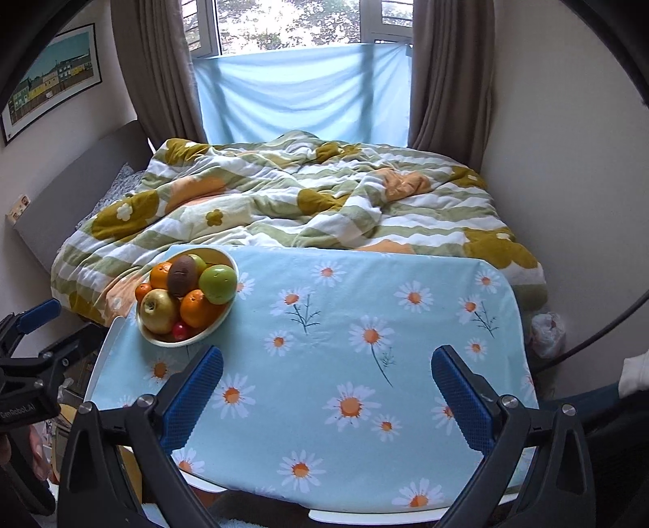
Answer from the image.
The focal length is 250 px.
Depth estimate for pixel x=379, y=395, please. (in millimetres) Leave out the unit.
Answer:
283
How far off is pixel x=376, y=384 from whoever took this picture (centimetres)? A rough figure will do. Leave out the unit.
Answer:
29
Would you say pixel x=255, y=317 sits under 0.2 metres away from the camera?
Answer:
nope
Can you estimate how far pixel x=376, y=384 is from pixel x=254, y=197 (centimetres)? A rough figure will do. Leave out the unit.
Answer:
74
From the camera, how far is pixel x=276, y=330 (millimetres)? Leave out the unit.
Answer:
348
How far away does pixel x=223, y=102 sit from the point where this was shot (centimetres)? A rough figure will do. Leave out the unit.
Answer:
121
